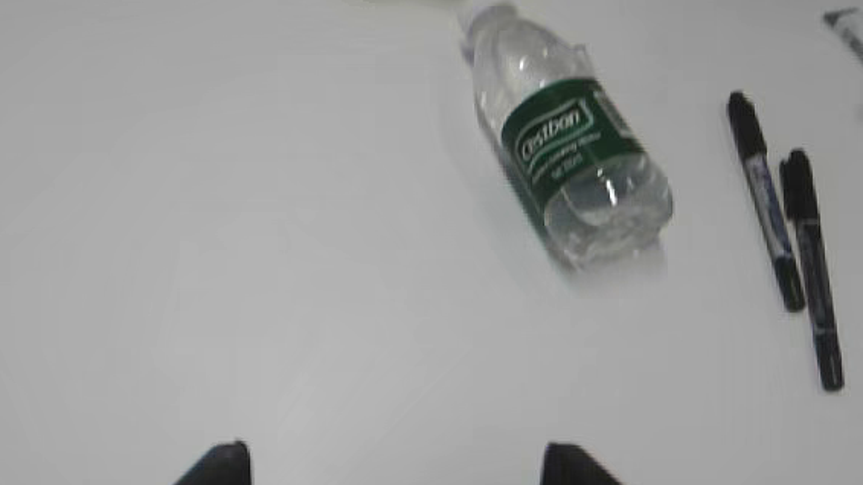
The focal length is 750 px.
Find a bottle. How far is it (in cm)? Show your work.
Location: (599, 194)
Endpoints: (501, 151), (604, 94)
Size in the image = sqrt((604 - 501)**2 + (151 - 94)**2) = 118 px
Physical size ~ 5.7 cm
Distance from the camera = focal length * physical size / size in the image = 750 * 5.7 / 118 = 36.2 cm
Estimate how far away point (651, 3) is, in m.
0.483
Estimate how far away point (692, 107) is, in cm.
43.8
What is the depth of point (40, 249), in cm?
39.4
